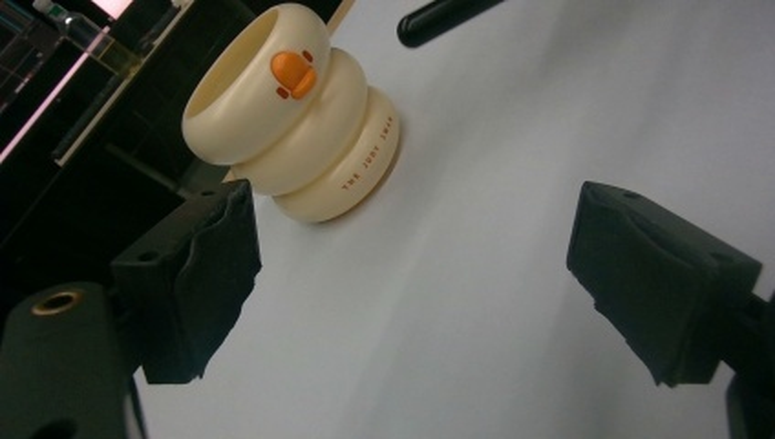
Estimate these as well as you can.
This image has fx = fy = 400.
Distance of the small orange beak-shaped knob at (x=295, y=74) from the lens? Use a full sentence. Answer: From the viewpoint of this photo, the small orange beak-shaped knob at (x=295, y=74) is 18.6 centimetres away.
Do you know how wide the small orange beak-shaped knob at (x=295, y=74) is? Use a full sentence. Answer: A gripper closing on the small orange beak-shaped knob at (x=295, y=74) needs an opening of about 2.0 centimetres.
